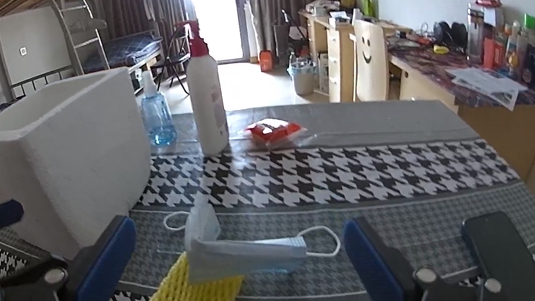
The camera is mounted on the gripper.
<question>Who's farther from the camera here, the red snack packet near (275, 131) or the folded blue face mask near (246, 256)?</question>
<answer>the red snack packet</answer>
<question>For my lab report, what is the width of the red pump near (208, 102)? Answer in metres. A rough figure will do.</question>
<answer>0.04 m</answer>
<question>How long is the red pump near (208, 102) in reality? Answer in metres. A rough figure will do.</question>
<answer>0.19 m</answer>
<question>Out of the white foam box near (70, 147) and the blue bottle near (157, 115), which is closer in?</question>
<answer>the white foam box</answer>
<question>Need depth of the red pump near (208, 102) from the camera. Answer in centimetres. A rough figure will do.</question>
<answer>36 cm</answer>
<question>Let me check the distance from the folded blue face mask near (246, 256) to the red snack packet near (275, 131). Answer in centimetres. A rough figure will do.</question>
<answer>23 cm</answer>
